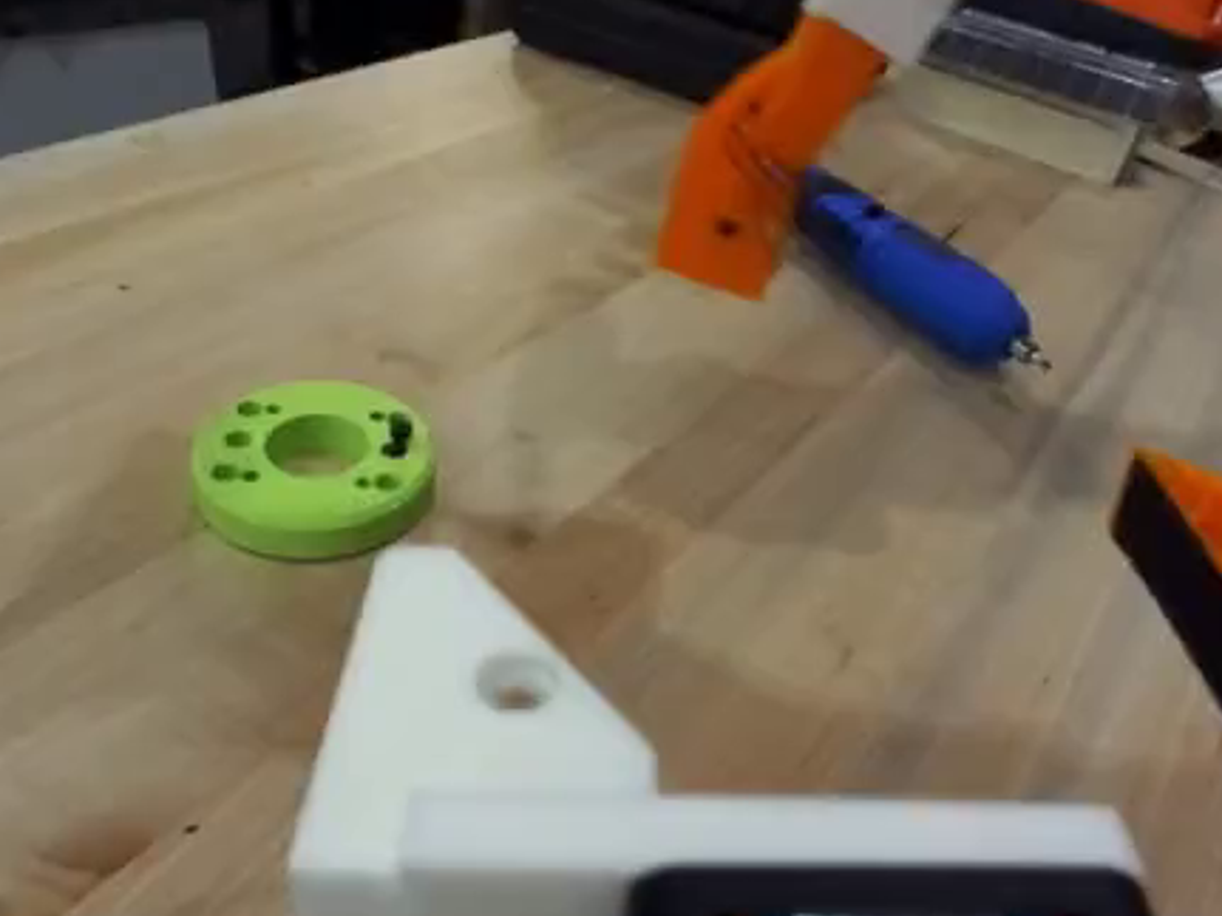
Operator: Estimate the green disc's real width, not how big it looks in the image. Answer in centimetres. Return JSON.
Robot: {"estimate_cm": 8.5}
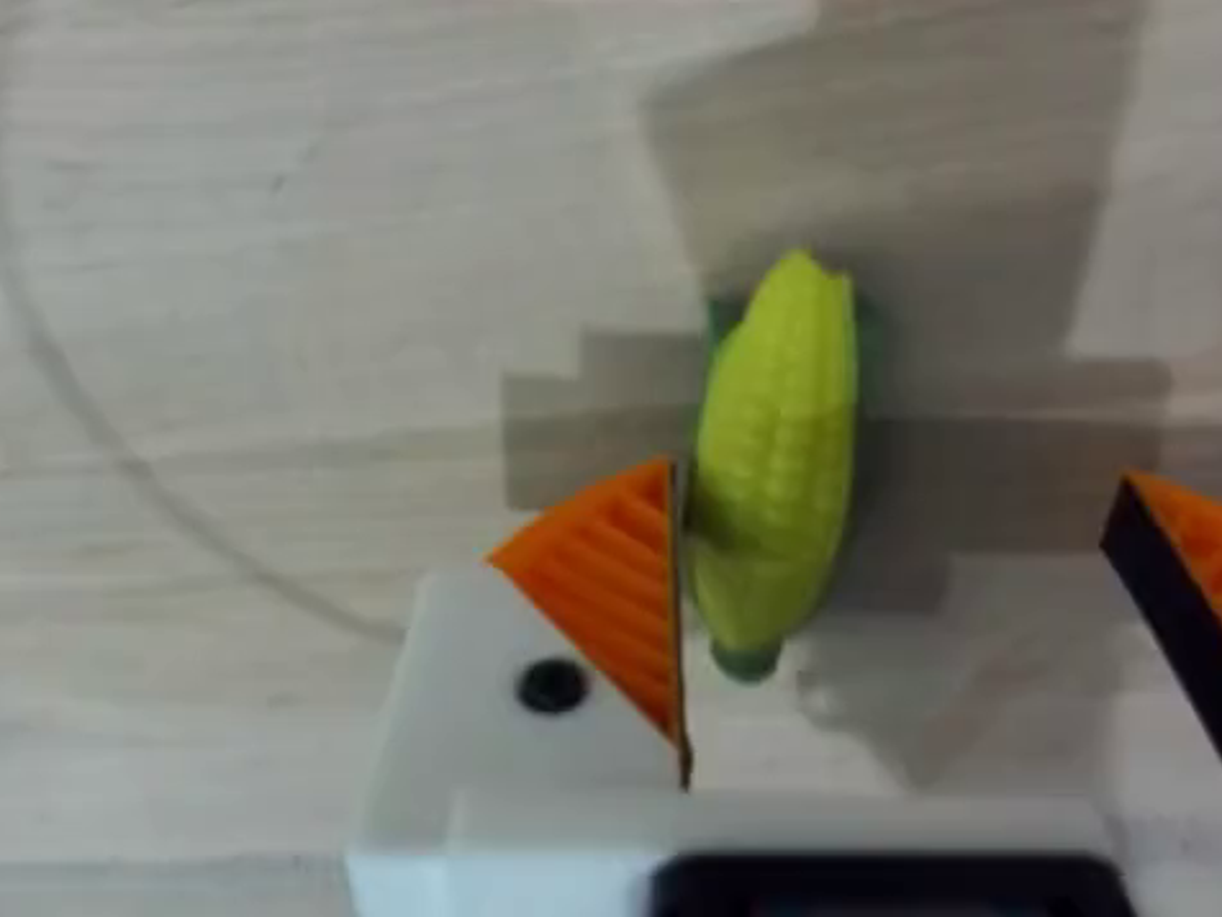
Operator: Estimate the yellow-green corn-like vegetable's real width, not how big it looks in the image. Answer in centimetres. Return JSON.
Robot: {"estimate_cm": 3.1}
